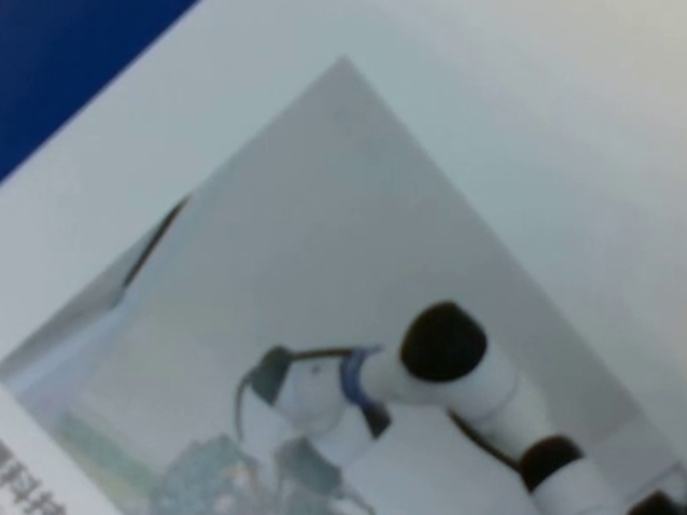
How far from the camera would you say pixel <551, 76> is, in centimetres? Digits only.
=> 11.7
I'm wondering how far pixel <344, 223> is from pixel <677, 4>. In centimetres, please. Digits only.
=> 4.2
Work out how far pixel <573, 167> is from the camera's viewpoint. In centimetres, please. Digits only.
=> 11.7
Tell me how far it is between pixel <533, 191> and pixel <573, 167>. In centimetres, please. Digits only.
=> 0.5
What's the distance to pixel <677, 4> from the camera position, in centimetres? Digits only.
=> 11.6
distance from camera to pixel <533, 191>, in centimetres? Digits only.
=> 11.7
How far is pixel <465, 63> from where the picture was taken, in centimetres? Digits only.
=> 11.8
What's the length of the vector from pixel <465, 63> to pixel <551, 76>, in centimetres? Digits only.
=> 0.9
